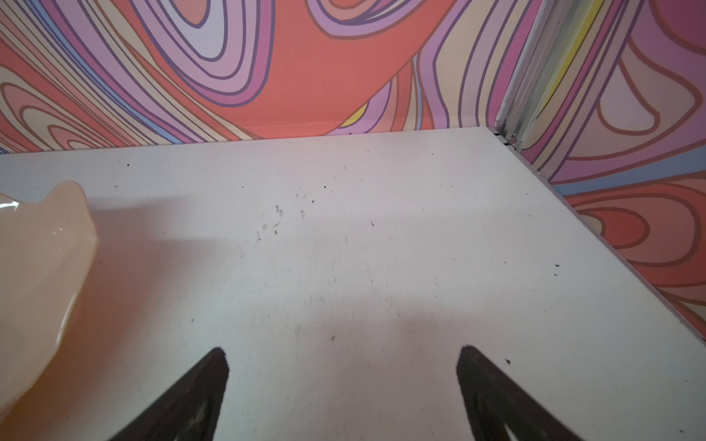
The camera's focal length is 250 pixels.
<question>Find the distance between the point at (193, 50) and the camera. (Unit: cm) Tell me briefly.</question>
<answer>The scene depth at the point at (193, 50) is 34.6 cm.</answer>
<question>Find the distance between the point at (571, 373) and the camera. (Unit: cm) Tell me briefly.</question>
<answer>The scene depth at the point at (571, 373) is 15.8 cm.</answer>
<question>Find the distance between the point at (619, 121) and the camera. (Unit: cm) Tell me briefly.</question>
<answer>The scene depth at the point at (619, 121) is 26.7 cm.</answer>
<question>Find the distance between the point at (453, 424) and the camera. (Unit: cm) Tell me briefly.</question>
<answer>The scene depth at the point at (453, 424) is 14.3 cm.</answer>
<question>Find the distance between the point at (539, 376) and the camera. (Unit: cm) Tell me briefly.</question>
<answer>The scene depth at the point at (539, 376) is 15.8 cm.</answer>
